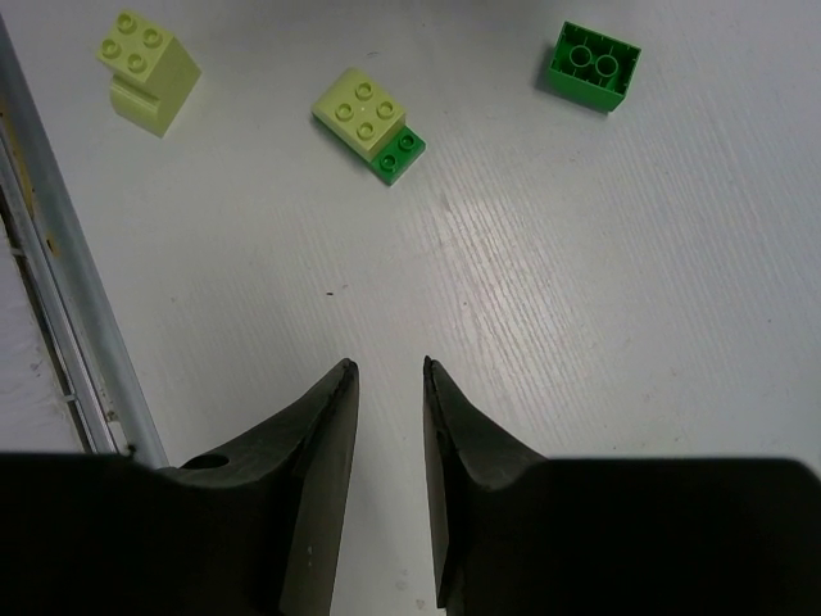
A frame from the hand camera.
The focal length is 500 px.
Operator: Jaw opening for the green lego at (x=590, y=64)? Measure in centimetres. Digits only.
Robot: 4.7
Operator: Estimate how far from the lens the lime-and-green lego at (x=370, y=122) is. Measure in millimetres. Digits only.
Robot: 273
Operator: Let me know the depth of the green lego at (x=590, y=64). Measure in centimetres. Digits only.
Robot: 29.1
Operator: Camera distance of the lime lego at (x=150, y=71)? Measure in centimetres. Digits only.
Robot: 26.7
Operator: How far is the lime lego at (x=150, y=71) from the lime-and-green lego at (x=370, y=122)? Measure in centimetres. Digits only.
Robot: 12.0
